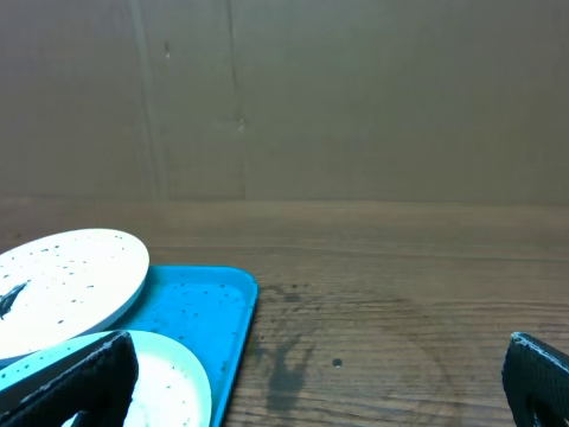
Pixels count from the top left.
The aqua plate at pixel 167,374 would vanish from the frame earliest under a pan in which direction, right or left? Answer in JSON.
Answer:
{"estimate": "right"}
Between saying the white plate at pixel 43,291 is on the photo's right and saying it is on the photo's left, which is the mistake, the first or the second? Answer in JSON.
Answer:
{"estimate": "the first"}
